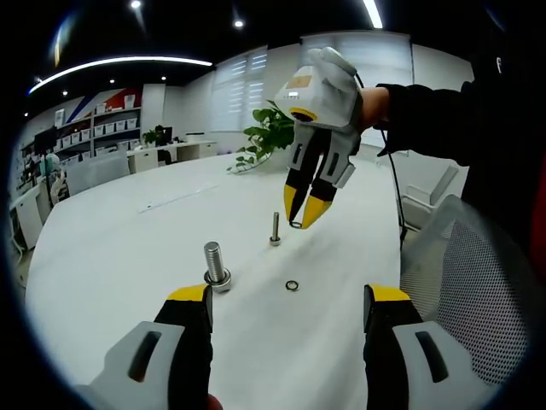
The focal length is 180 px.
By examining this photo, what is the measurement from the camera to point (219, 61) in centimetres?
336.6

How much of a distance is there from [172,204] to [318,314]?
17.59 inches

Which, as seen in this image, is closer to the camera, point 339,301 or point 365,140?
point 339,301

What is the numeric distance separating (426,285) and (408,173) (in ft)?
8.079

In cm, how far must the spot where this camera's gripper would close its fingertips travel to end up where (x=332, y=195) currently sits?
12.1

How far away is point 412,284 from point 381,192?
55.6 cm

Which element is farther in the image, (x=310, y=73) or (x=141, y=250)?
(x=141, y=250)

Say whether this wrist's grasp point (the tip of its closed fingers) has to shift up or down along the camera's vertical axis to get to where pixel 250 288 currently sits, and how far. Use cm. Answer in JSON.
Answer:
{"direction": "down", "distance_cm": 4.5}

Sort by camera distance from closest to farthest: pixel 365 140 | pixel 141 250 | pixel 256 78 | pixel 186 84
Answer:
pixel 141 250 < pixel 365 140 < pixel 256 78 < pixel 186 84

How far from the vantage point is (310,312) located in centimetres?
18.9

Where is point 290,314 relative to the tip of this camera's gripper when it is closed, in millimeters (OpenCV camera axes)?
(4, 65, 69)

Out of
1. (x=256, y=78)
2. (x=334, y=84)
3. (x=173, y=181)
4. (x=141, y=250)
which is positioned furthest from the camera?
(x=256, y=78)

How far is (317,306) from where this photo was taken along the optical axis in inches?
7.77

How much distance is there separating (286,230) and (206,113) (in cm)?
499.2

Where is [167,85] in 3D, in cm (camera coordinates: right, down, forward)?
(-371.2, -391.0, 384.5)

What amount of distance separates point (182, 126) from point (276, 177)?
19.223ft

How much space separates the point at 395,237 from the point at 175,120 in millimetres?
6413

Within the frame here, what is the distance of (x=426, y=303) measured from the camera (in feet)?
0.534

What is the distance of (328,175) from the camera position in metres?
0.191

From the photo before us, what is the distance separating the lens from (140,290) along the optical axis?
6.68 inches

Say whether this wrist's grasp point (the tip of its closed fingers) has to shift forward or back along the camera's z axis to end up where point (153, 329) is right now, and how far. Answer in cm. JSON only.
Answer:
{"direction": "back", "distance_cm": 6.5}

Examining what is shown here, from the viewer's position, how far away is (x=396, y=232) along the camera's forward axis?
15.08 inches

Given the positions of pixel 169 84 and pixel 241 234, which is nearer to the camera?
pixel 241 234

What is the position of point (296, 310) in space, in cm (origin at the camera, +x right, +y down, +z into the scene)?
(1.5, 12.1, 19.1)

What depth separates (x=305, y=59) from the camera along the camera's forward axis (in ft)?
7.795

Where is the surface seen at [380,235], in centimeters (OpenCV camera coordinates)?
(22.1, 6.1, 36.9)

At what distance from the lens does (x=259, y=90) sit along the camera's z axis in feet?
10.096
